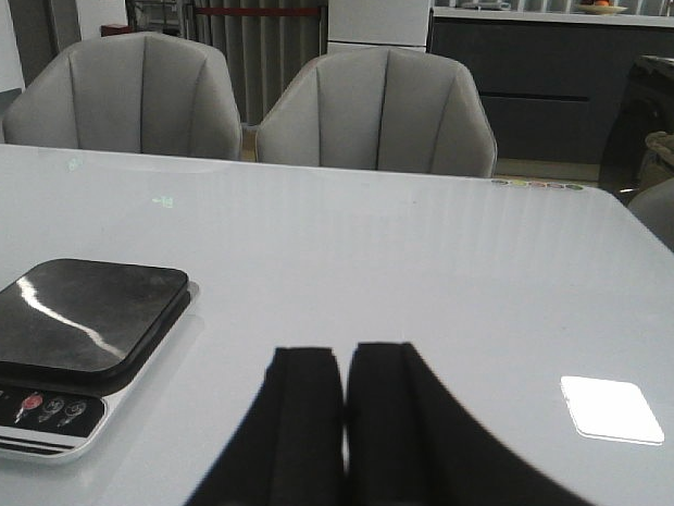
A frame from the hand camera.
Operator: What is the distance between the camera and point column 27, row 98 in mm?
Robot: 1068 millimetres
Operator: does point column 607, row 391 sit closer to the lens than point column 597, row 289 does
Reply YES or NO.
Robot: YES
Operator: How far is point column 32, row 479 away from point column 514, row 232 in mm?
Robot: 555 millimetres
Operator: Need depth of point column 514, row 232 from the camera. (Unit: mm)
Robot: 670 millimetres
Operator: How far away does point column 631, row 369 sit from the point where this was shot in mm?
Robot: 435 millimetres
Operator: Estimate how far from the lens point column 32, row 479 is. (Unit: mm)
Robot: 317 millimetres
